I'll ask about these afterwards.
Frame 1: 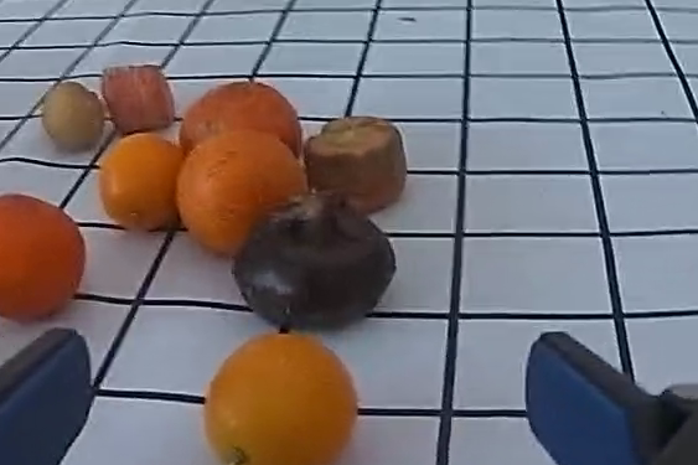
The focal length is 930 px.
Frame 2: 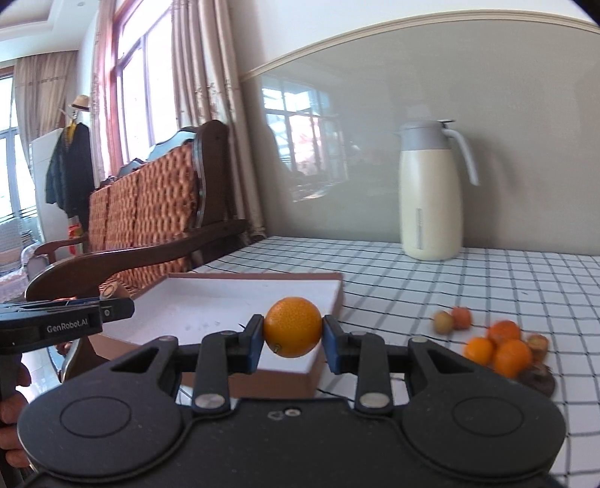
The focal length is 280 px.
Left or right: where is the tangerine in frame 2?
Right
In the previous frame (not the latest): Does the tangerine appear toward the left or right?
Left
